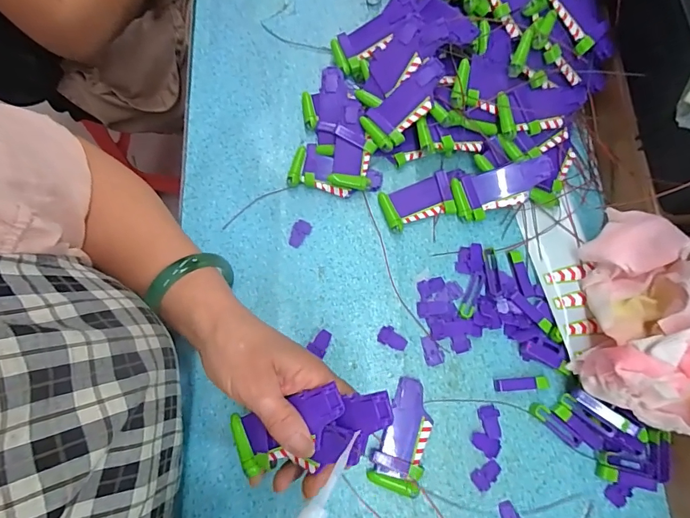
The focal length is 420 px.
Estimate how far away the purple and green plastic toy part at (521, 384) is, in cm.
36.4
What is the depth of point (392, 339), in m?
0.377
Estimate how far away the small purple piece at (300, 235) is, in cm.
40.4
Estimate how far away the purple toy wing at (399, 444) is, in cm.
35.7
